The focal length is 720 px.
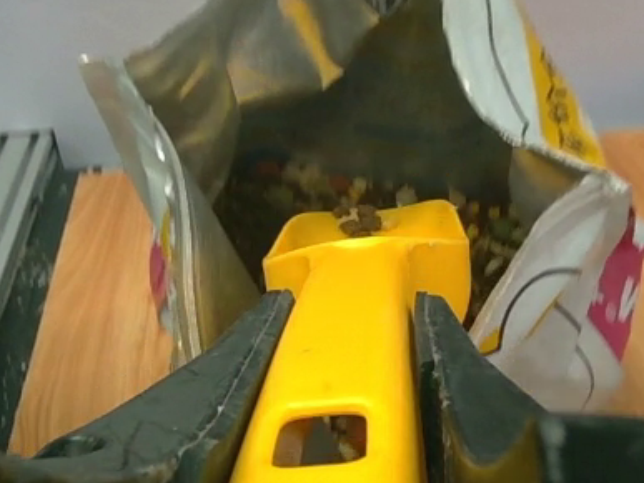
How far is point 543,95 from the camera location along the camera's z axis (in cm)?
24.5

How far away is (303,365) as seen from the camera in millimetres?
100

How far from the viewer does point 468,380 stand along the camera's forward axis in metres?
0.093

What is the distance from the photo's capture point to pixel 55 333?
519 mm

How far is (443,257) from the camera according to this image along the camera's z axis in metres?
0.185

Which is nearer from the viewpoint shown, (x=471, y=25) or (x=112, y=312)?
(x=471, y=25)

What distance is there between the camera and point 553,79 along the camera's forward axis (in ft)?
0.853

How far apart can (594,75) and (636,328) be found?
367 mm

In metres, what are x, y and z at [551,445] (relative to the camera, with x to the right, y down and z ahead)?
(0.011, 0.010, 0.033)

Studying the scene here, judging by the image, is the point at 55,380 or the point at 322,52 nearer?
the point at 322,52

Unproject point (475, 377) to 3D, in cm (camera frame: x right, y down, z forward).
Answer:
(2.1, 1.8, 9.5)

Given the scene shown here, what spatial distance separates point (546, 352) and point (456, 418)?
0.470ft

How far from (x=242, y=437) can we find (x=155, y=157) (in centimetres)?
14.6

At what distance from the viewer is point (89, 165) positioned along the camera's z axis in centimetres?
76.5

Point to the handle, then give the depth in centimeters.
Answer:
(350,380), 9.3 centimeters

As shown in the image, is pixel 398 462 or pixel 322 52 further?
pixel 322 52

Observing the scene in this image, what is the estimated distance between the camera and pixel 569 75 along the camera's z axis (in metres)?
0.761

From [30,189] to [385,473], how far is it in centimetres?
65.7
